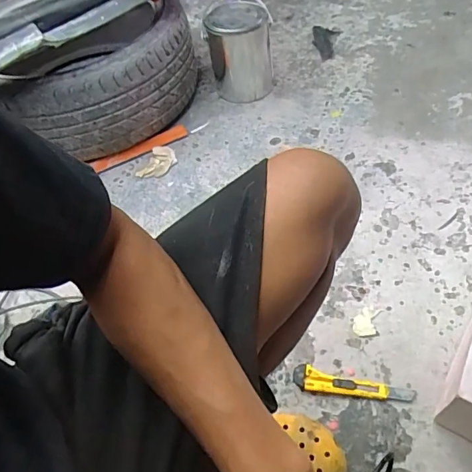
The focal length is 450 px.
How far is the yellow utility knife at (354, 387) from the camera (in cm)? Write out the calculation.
Opposite edges: (293, 372), (412, 402)
Real size across the view ≈ 19.1 cm
Size in pixels = √((412 − 293)² + (402 − 372)²) = 123 px
Distance = focal length × real size / size in pixels = 450 × 19.1 / 123 = 69.9 cm
